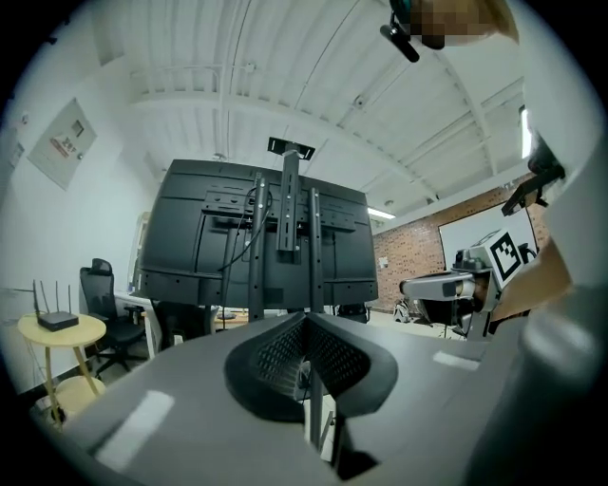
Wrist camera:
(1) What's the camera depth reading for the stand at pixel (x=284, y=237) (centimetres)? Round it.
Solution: About 53 cm.
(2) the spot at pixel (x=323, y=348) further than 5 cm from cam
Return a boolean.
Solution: True
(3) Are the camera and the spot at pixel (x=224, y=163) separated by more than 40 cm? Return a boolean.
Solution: True
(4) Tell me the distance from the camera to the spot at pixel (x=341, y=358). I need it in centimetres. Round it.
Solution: About 6 cm.
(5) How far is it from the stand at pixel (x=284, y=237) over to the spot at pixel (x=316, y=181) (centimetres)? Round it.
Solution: About 45 cm.
